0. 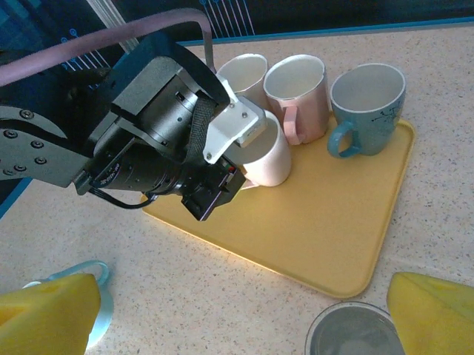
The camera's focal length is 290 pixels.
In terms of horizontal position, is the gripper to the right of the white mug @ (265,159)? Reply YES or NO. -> NO
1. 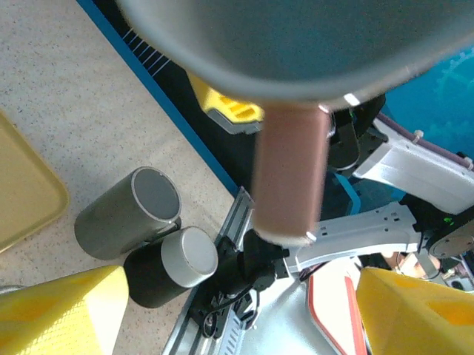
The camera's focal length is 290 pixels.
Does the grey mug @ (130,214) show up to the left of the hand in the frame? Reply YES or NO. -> YES
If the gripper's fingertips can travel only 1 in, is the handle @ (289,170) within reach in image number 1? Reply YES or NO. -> NO
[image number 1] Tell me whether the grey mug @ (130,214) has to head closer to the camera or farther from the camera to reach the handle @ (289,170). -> closer
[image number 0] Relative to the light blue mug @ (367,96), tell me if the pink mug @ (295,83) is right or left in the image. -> left
